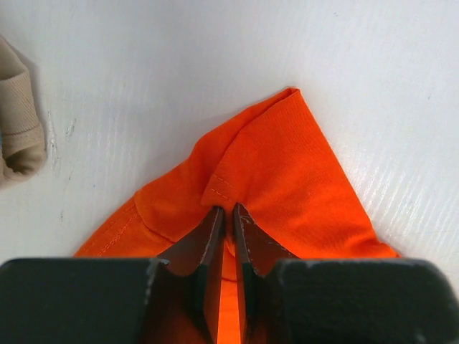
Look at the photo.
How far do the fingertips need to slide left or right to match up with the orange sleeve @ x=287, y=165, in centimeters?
right: 3.1 centimeters
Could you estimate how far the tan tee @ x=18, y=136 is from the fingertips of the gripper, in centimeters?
~10.8 centimeters
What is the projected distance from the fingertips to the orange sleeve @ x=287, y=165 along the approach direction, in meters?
~0.018 meters
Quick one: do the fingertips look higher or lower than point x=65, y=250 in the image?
higher
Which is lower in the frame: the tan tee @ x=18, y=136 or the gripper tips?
the gripper tips
